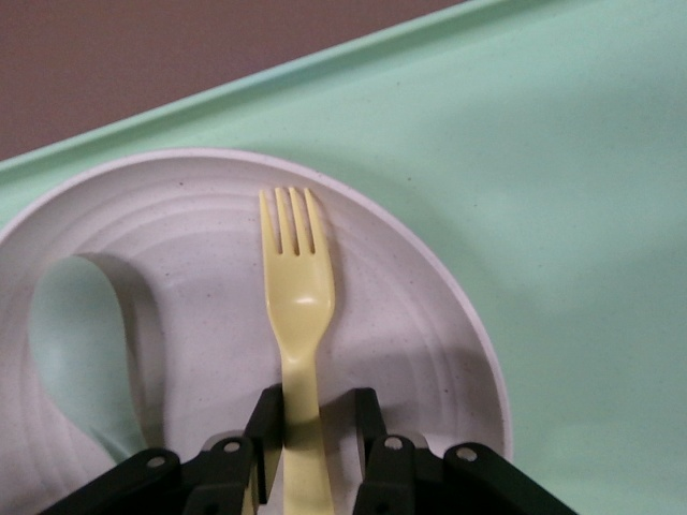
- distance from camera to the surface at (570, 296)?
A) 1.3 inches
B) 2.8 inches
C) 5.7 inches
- C
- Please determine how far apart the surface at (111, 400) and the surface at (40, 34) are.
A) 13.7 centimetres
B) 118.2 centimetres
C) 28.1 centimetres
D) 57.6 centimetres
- A
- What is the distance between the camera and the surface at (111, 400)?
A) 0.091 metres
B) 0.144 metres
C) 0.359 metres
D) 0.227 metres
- B
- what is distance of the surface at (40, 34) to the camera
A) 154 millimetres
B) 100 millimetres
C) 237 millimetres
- A
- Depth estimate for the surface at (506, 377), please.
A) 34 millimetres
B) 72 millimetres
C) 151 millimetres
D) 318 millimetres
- C
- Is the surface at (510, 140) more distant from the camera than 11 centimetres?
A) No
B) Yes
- B
